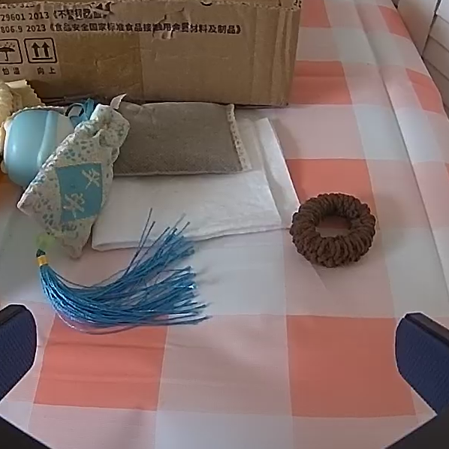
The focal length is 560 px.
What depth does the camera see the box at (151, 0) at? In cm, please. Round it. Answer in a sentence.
The range from the camera to the box at (151, 0) is 32 cm.
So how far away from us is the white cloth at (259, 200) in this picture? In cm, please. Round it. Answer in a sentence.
The z-distance from the camera to the white cloth at (259, 200) is 31 cm.
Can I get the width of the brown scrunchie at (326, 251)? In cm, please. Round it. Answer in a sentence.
The brown scrunchie at (326, 251) has a width of 4 cm.
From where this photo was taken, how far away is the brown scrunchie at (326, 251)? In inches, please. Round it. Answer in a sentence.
The estimated depth of the brown scrunchie at (326, 251) from the camera is 11 in.
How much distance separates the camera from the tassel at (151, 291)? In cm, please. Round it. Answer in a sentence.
Seen from the camera, the tassel at (151, 291) lies at a depth of 28 cm.
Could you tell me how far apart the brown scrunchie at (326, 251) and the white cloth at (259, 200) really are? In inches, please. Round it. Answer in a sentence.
The direct distance between the brown scrunchie at (326, 251) and the white cloth at (259, 200) works out to 2 in.
